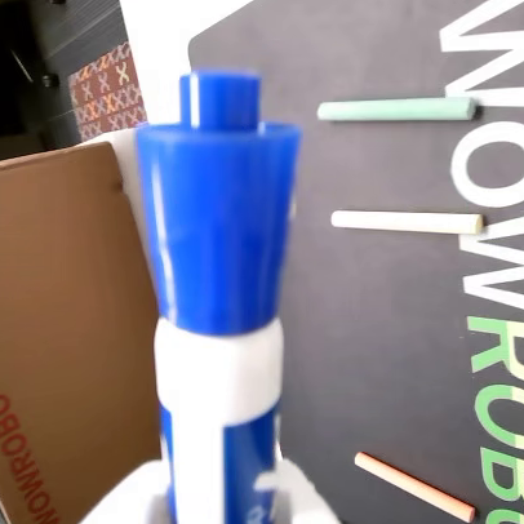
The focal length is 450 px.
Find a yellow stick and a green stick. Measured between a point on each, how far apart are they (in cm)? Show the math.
Yellow stick: pixel (407, 222), depth: about 24.0 cm
Green stick: pixel (396, 109), depth: about 22.7 cm
Difference across the image: about 5.7 cm
Depth difference = 24.0 - 22.7 = 1.3 cm
Total distance = sqrt(difference across the image^2 + depth difference^2) = sqrt(5.7^2 + 1.3^2) = 5.8 cm
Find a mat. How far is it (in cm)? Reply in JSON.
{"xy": [371, 342], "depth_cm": 29.6}
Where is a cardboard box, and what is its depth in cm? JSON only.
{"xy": [9, 342], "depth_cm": 44.3}
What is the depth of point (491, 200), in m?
0.213
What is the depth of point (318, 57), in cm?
25.4
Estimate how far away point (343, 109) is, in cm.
25.0
